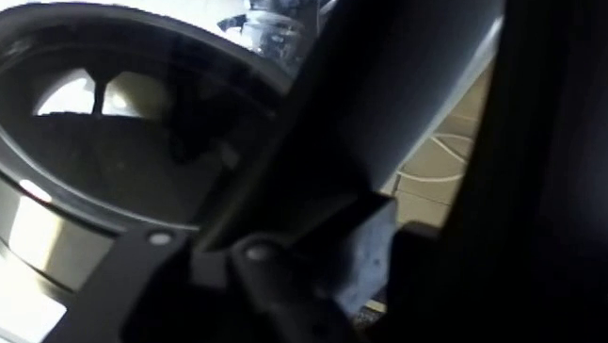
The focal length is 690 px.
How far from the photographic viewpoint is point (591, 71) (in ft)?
0.315

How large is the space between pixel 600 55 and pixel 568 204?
21 mm

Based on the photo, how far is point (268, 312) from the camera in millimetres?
104

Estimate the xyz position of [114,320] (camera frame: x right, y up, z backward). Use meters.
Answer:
(-0.029, -0.023, -0.103)

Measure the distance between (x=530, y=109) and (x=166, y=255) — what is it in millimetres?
63

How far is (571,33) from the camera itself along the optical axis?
0.312 ft

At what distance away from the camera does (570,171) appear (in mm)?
99

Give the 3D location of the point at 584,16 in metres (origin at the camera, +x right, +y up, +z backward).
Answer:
(0.037, 0.021, -0.094)

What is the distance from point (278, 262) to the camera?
12.2 centimetres

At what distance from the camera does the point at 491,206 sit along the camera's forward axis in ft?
0.341

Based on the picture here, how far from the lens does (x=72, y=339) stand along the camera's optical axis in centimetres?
9.9

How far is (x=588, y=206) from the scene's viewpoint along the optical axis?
0.101 m

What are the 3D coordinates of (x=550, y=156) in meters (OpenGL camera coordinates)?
(0.034, 0.002, -0.099)

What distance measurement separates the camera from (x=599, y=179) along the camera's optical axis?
0.100m
